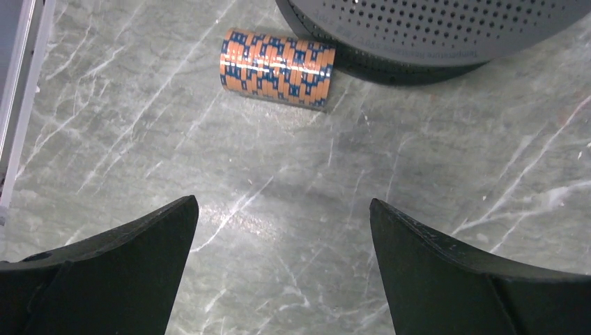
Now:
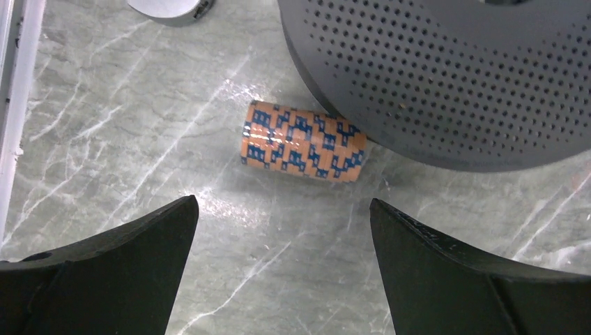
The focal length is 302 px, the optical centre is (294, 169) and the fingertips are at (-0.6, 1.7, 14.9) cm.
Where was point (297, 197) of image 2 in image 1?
[279, 132]
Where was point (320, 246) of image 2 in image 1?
[301, 181]
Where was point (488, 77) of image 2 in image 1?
out of view
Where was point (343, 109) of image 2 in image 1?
[306, 9]
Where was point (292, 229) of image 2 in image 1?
[274, 163]
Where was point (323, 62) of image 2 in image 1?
out of view
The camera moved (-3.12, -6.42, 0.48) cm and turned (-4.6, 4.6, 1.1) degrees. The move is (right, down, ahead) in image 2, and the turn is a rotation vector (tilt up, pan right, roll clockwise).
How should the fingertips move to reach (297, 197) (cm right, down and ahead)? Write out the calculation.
Same point in image 1: (279, 132)
Lens distortion: small
With the camera's turn undone = (279, 132) rotated by (4.6, -4.6, -1.1) degrees = (253, 107)
Shift in y = 107 − 197 = -90 px
Pixels from centre = 107 − 169 = -62 px
Depth = (focal length × move down − pixels from centre × move ahead) ÷ shift = (302 × (-6.42) − (-62) × 0.48) ÷ (-90) = (-1938.84 − (-29.76)) ÷ (-90) = -1909.08 ÷ (-90) = 21.2 cm
Right of the camera = (x − centre x) × depth ÷ focal length = (297 − 294) × 21.2 ÷ 302 = 0.2 cm
Down from the camera = (y − centre y) × depth ÷ focal length = (197 − 169) × 21.2 ÷ 302 = 2.0 cm
From the fingertips = (right, down, depth) − fingertips = (0.2, 2.0, 21.2) − (-0.6, 1.7, 14.9) = (0.8, 0.3, 6.3) cm
Between the fingers? no
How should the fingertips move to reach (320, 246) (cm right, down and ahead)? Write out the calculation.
Same point in image 1: (301, 181)
Lens distortion: small
With the camera's turn undone = (301, 181) rotated by (4.6, -4.6, -1.1) degrees = (277, 157)
Shift in y = 157 − 246 = -89 px
Pixels from centre = 157 − 169 = -12 px
Depth = (focal length × move down − pixels from centre × move ahead) ÷ shift = (302 × (-6.42) − (-12) × 0.48) ÷ (-89) = (-1938.84 − (-5.76)) ÷ (-89) = -1933.08 ÷ (-89) = 21.7 cm
Right of the camera = (x − centre x) × depth ÷ focal length = (320 − 294) × 21.7 ÷ 302 = 1.9 cm
Down from the camera = (y − centre y) × depth ÷ focal length = (246 − 169) × 21.7 ÷ 302 = 5.5 cm
From the fingertips = (right, down, depth) − fingertips = (1.9, 5.5, 21.7) − (-0.6, 1.7, 14.9) = (2.5, 3.8, 6.8) cm
Between the fingers? no
